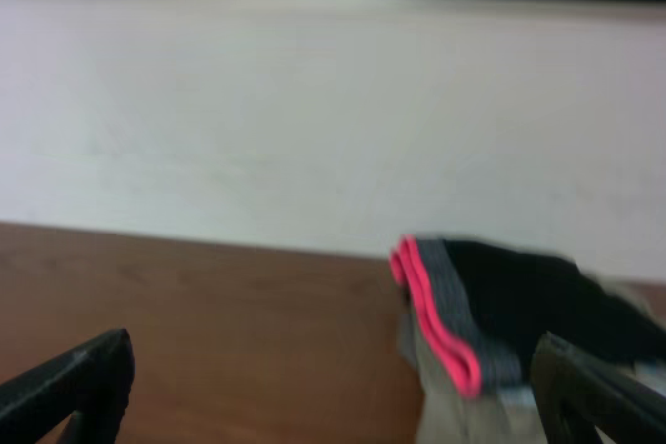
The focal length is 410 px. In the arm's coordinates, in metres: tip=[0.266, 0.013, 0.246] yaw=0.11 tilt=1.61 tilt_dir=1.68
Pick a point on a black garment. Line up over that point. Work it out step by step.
Black garment: at (531, 294)
Spot straight below the gripper: below the image
Error right in the image ~ 0.210 m
Error up in the image ~ 0.292 m
Image right, in the arm's axes = (cos(yaw), sin(yaw)) = (cos(0.11), sin(0.11)) = (0.994, 0.110)
Image up, in the arm's axes = (-sin(yaw), cos(yaw)) = (-0.110, 0.994)
Move = error right * image right + error up * image up = 0.210 * (0.994, 0.110) + 0.292 * (-0.110, 0.994) = (0.177, 0.313) m
Target = tip + move = (0.266, 0.013) + (0.177, 0.313) = (0.443, 0.326) m
Distance to move = sqrt(0.177**2 + 0.313**2) = 0.360 m
Lined up already (within 0.02 m)? 0.360 >= 0.02, so no
